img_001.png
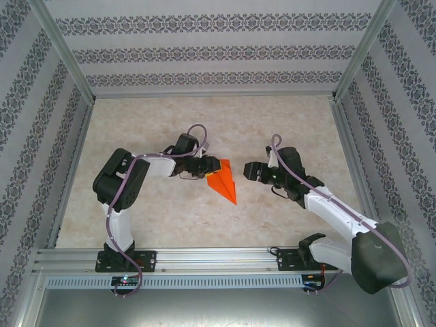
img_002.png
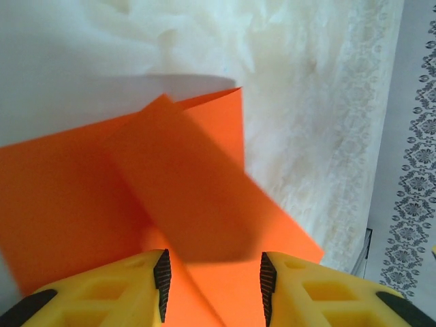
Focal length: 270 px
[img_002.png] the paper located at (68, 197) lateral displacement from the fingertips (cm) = left by 4.0
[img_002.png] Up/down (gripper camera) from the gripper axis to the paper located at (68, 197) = up
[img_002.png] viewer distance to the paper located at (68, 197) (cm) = 7.2
